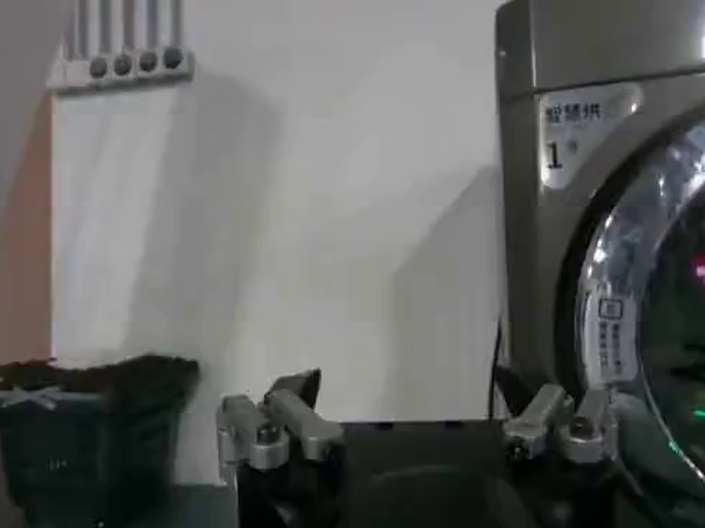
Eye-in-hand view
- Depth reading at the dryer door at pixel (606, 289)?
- About 57.2 centimeters
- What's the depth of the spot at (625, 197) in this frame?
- About 56.8 centimeters
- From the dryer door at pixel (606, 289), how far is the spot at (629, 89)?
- About 26.2 centimeters
